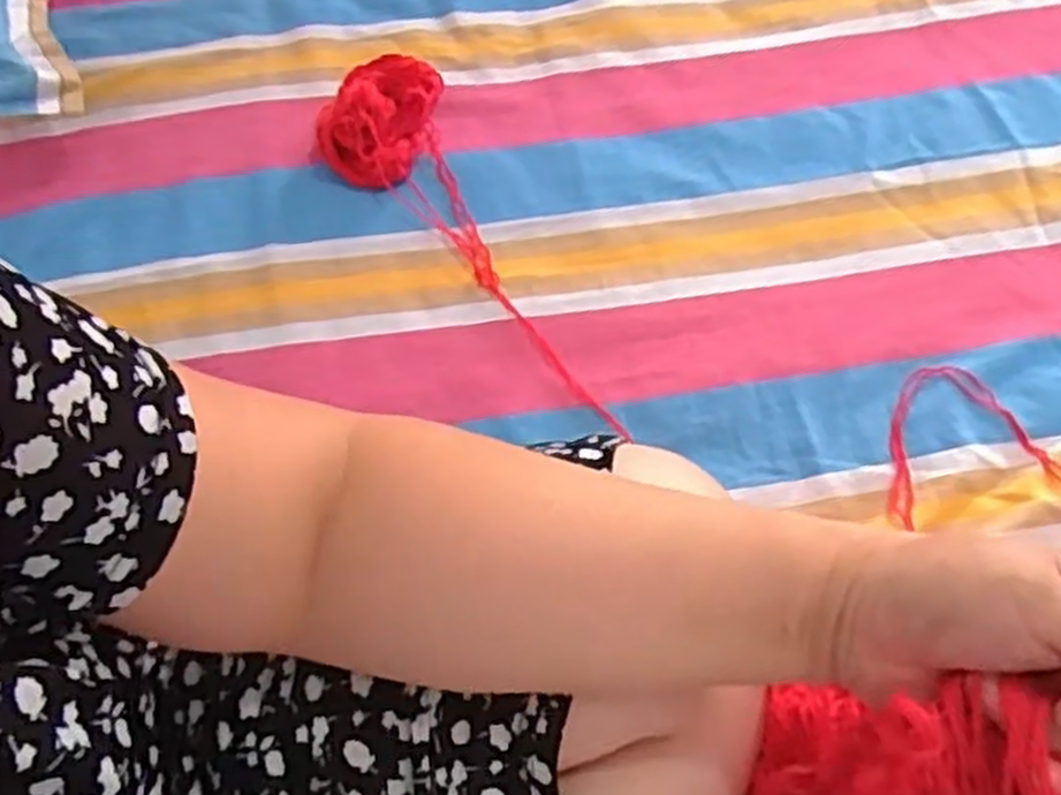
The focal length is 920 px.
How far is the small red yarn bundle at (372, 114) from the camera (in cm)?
66.3
